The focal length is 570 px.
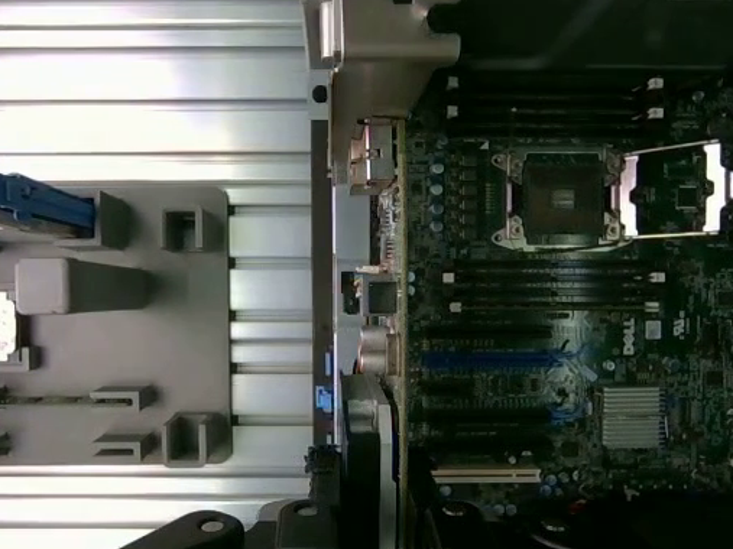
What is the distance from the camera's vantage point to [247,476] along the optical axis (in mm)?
423

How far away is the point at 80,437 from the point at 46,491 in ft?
0.177

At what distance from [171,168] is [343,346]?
0.798 ft

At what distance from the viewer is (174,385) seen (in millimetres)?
418

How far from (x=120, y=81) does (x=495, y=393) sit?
36.4 centimetres

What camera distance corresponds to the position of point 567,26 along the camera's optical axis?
1.158ft

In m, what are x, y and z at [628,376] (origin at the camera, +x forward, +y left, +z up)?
(0.420, -0.190, -0.075)

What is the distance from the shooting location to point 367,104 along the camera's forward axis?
139 mm

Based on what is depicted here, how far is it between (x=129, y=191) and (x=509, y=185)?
0.279m

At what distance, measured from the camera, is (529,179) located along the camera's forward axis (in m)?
0.415

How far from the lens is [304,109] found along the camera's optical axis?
432mm

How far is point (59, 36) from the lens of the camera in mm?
425

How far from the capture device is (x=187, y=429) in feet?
1.318

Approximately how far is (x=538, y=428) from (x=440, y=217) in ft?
0.554

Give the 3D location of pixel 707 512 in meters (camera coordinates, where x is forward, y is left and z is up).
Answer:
(0.387, -0.232, -0.162)

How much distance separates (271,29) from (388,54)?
34.8 cm

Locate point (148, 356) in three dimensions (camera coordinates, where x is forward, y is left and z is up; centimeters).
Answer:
(41.7, 16.4, -6.1)

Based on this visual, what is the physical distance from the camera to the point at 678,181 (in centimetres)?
42.6
